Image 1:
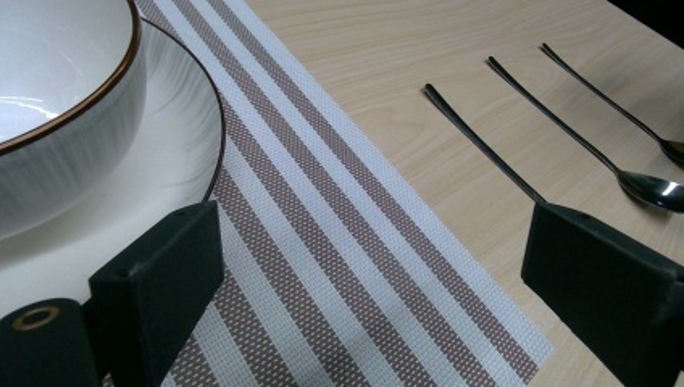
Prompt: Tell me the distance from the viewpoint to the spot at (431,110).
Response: approx. 24.0 cm

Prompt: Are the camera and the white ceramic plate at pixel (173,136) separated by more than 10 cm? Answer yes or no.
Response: yes

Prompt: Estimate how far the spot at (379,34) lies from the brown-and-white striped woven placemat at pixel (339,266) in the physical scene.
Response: approx. 20.5 cm

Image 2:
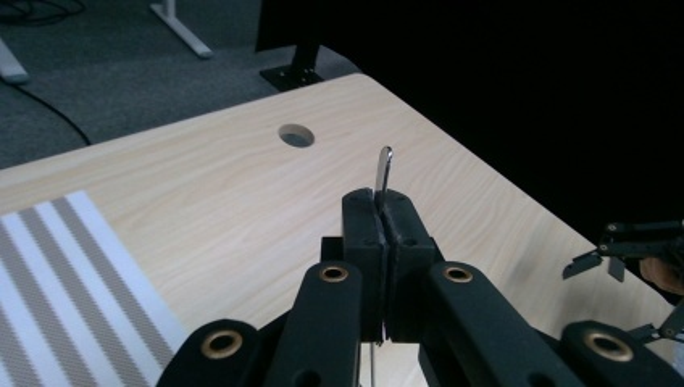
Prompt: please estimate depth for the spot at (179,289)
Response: approx. 28.7 cm

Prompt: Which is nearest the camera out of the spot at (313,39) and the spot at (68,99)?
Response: the spot at (68,99)

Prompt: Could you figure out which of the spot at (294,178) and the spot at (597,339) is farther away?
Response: the spot at (294,178)

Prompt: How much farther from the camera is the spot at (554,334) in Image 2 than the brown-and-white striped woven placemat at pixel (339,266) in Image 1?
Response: 22.1 cm

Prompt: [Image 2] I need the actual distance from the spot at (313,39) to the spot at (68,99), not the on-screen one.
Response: approx. 101.4 cm

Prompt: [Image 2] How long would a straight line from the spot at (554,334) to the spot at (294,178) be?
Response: approx. 33.8 cm

